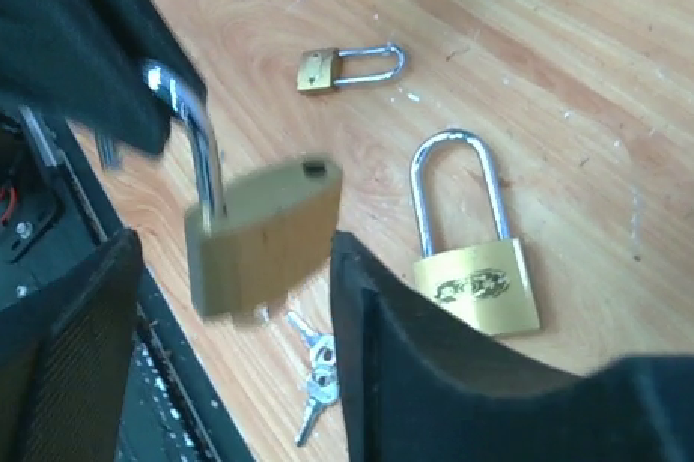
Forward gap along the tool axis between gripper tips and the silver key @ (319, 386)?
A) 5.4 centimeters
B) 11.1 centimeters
A

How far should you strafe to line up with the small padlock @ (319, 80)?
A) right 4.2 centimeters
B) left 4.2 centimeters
A

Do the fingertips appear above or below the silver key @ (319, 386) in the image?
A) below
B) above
B

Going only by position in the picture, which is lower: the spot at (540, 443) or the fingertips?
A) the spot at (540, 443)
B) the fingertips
A

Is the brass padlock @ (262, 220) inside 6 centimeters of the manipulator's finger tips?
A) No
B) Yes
B

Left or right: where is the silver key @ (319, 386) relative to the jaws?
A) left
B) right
B

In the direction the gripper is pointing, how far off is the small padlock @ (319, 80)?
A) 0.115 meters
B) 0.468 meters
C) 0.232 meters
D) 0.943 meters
C

